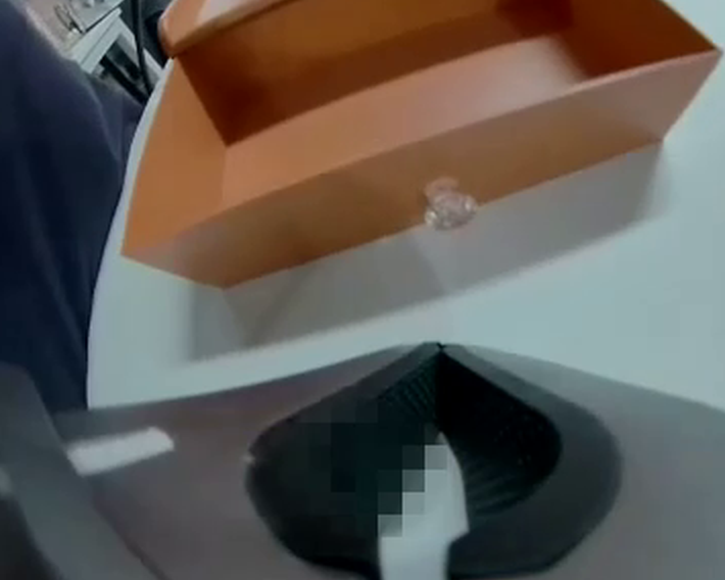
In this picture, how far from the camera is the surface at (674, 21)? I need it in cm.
~5 centimeters

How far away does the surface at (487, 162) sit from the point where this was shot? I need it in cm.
~10 centimeters

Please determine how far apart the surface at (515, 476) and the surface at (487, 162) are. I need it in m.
~0.11 meters

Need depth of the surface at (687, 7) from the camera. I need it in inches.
~3 inches

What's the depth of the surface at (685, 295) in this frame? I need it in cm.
~9 centimeters

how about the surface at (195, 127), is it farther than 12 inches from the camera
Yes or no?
no

